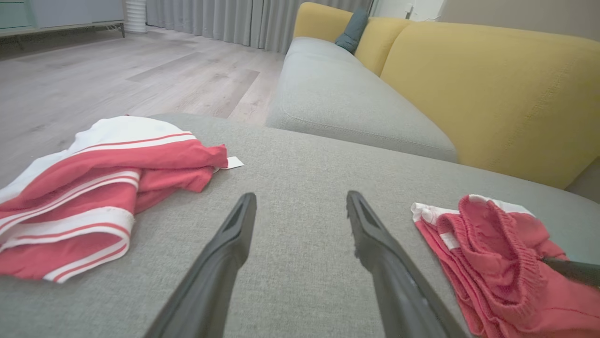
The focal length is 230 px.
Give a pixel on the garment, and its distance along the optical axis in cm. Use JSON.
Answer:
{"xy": [497, 263], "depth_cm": 18.6}

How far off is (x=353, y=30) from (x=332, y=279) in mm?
2462

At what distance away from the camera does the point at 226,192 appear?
0.829 feet

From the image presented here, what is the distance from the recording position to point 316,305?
17.7 centimetres

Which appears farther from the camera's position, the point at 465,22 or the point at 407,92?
the point at 465,22

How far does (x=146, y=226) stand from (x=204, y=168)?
0.261ft

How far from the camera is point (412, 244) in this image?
0.240 m

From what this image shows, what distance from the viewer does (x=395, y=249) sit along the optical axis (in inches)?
2.86

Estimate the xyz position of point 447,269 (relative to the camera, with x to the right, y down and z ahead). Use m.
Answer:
(0.141, 0.086, 0.214)

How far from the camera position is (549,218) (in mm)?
340

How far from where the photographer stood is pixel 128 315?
0.489 ft

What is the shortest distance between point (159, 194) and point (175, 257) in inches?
2.87

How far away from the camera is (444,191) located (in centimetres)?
33.9

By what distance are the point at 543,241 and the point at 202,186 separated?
1.184 ft

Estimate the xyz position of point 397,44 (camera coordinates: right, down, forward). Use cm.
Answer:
(57.7, -79.2, 132.9)

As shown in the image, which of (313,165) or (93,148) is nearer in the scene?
(93,148)

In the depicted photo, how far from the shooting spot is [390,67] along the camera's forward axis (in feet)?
4.475

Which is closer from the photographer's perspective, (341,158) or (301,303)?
(301,303)
